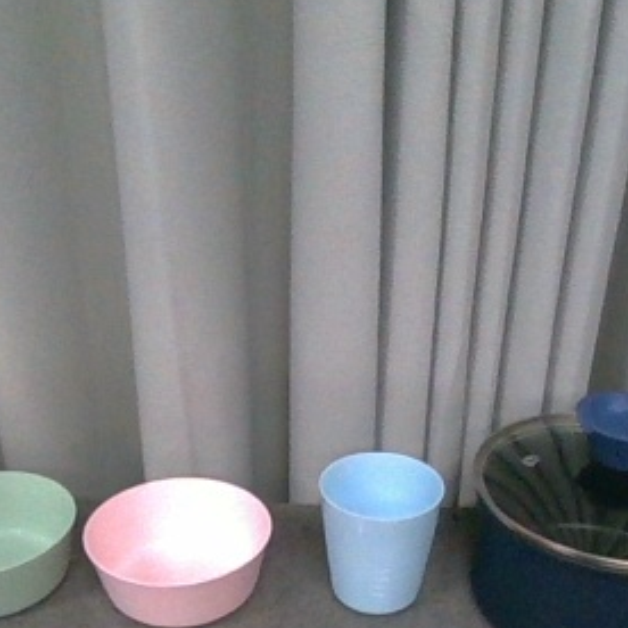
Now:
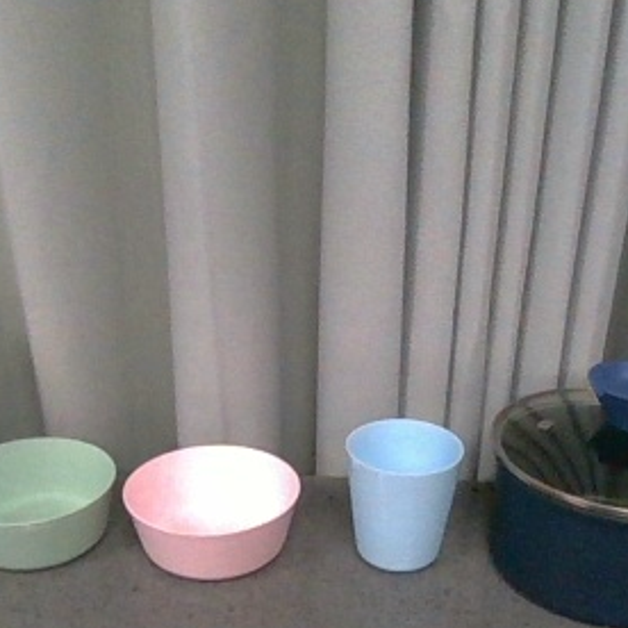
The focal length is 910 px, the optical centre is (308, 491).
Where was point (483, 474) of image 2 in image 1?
[464, 500]
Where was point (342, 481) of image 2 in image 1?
[316, 511]
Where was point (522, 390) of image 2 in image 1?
[505, 413]
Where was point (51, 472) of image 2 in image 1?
[7, 510]
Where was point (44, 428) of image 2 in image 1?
[2, 456]
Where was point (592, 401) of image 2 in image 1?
[579, 430]
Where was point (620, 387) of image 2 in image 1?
[609, 424]
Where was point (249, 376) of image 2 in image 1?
[217, 402]
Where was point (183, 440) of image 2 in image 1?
[149, 467]
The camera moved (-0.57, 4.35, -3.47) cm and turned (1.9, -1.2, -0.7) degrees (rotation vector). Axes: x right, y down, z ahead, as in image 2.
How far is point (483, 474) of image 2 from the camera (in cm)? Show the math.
Match in image 1: (464, 500)
Lens distortion: small
Corrected for the turn = (464, 500) rotated by (-1.9, 1.2, 0.7) degrees = (484, 532)
Shift in y = 532 - 474 = 58 px
Pixels from centre = 532 - 491 = 41 px
Depth = (focal length * move down - pixels from centre * move ahead) / shift = (910 * 4.35 - 41 * (-3.47)) / 58 = (3958.5 - (-142.27)) / 58 = 4100.77 / 58 = 70.7 cm
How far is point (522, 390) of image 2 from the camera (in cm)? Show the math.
Match in image 1: (505, 413)
Lens distortion: small
Corrected for the turn = (505, 413) rotated by (-1.9, 1.2, 0.7) degrees = (525, 446)
Shift in y = 446 - 390 = 56 px
Pixels from centre = 446 - 491 = -45 px
Depth = (focal length * move down - pixels from centre * move ahead) / shift = (910 * 4.35 - (-45) * (-3.47)) / 56 = (3958.5 - 156.15) / 56 = 3802.35 / 56 = 67.9 cm
